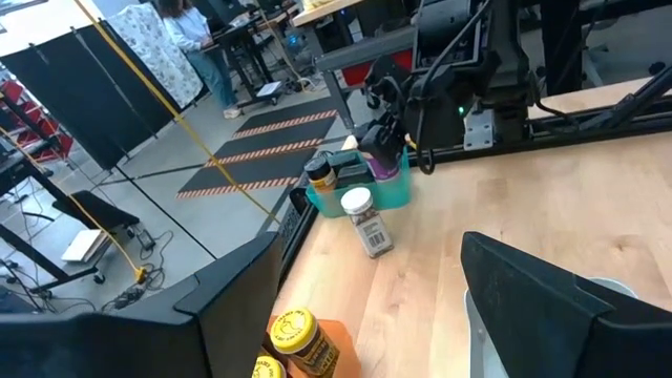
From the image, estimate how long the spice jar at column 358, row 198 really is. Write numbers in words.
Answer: Four inches.
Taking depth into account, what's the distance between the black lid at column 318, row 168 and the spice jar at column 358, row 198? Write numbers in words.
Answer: Five inches.
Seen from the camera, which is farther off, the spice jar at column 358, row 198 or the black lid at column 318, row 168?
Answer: The black lid.
